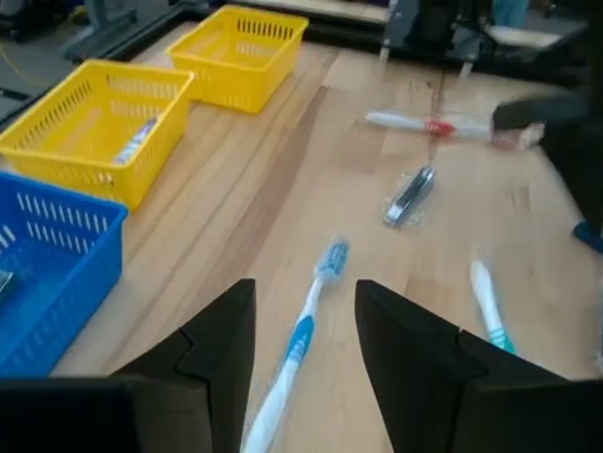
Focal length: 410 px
Q1. If this photo were flipped top-to-bottom, would the blue-and-white toothbrush located at (481, 276) be to the right or left of the white-and-blue toothbrush located at (331, 266)?
A1. right

Q2. Tap the white-and-blue toothbrush located at (331, 266) on its left side, camera view. Does the white-and-blue toothbrush located at (331, 266) end up farther or closer, relative to the blue-and-white toothbrush located at (481, 276)?
A2. closer

